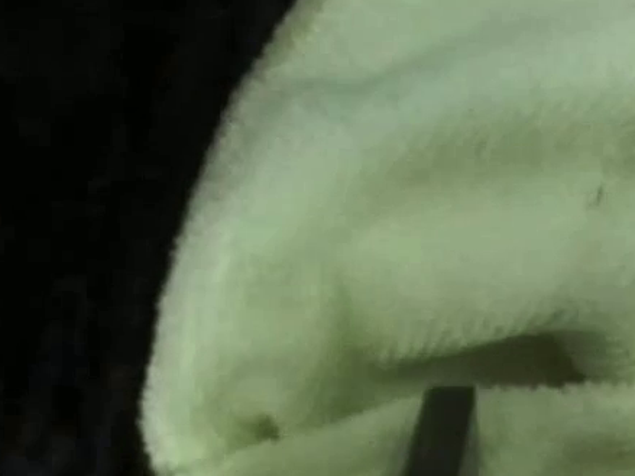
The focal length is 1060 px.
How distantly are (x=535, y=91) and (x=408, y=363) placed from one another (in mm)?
46

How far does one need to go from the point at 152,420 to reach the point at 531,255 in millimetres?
61

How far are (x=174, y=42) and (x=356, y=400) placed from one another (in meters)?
0.061

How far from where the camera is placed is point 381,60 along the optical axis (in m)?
0.161

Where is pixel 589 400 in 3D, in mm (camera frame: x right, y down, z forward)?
(39, 24, 150)

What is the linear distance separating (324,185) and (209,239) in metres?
0.018

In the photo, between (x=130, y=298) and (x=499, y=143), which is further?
(x=130, y=298)

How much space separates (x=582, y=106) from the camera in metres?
0.149

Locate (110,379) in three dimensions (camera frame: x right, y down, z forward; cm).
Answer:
(-3.1, 2.2, 17.7)

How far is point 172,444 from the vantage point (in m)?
0.165

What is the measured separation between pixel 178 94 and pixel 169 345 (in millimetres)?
39

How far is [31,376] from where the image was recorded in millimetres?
176

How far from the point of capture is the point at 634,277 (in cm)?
15.1

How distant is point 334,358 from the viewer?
0.538 feet

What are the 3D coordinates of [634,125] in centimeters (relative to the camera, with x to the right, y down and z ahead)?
(4.5, -1.7, 14.8)

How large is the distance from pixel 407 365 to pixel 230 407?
27mm

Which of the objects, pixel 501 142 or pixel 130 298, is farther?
pixel 130 298

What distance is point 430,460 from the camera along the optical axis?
133mm

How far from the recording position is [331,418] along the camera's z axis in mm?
166

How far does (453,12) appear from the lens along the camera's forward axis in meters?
0.161
